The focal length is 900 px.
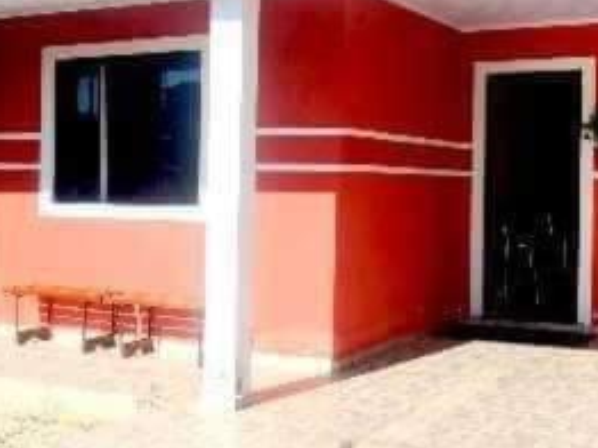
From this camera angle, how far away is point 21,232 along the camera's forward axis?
9.22 m

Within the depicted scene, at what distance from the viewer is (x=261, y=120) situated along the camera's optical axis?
313 inches

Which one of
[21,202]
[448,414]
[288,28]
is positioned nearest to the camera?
[448,414]

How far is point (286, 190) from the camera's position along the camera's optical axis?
25.9ft

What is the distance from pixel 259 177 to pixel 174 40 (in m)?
1.61

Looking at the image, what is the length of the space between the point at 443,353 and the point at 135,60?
4095 millimetres

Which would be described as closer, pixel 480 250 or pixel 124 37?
pixel 124 37

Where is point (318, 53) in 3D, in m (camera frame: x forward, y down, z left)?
(7.71, -1.46, -0.16)

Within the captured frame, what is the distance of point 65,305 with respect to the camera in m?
9.09

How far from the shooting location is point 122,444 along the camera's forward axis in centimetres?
578

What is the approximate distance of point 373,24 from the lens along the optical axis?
26.4ft

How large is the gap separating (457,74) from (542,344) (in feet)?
9.90

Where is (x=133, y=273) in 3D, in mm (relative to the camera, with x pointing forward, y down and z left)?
(8725, 481, 1634)

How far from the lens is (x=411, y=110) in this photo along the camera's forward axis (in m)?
8.93

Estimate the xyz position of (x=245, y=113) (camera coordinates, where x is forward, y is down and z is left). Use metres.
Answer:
(6.63, -0.82, 0.41)

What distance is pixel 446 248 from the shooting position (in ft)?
33.2

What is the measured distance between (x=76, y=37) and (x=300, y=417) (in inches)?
182

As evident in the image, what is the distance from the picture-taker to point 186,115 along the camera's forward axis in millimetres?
8450

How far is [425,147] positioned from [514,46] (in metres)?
1.65

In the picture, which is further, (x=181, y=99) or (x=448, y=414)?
(x=181, y=99)

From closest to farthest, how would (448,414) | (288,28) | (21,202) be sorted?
(448,414) → (288,28) → (21,202)

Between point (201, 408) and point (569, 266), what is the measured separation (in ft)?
20.4
